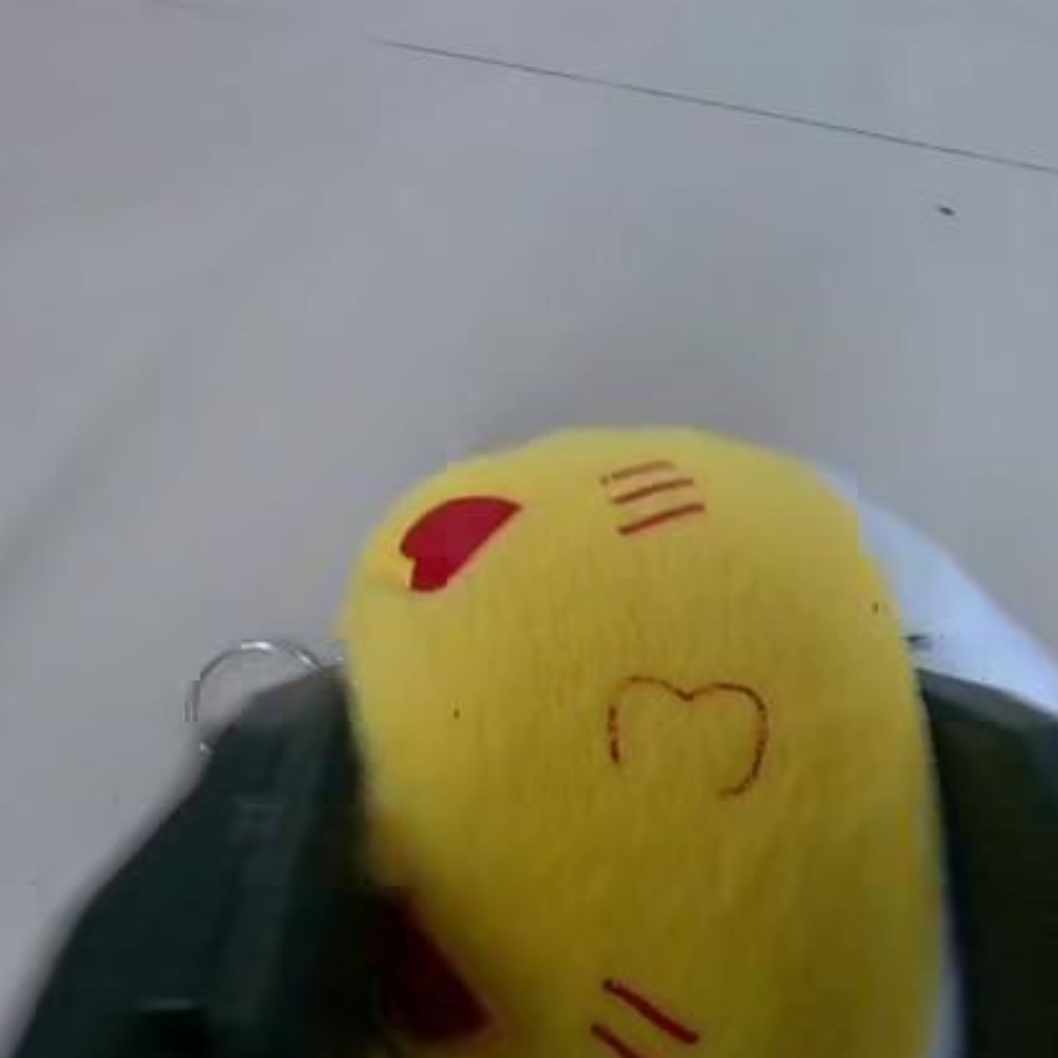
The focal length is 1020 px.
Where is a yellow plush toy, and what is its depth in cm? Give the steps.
Pixel: (635, 699)
Edges: (374, 856), (928, 794)
Apparent size = sqrt((928 - 374)^2 + (856 - 794)^2) = 557 px
Physical size: about 4.3 cm
Distance = focal length * physical size / apparent size = 1020 * 4.3 / 557 = 7.9 cm
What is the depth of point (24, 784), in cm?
11.6
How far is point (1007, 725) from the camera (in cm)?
7.8
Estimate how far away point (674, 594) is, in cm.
8.0
